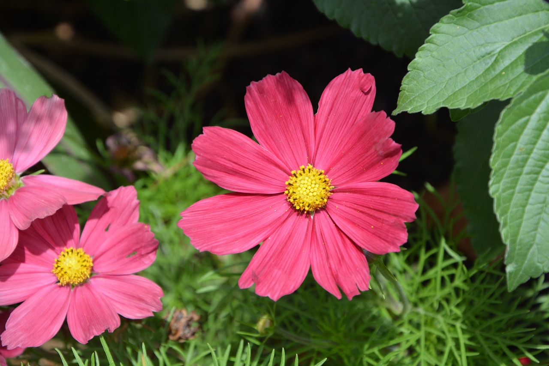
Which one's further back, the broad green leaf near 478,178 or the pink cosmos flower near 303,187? the broad green leaf
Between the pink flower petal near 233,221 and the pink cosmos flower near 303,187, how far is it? 2.3cm
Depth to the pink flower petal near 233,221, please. 21.6cm
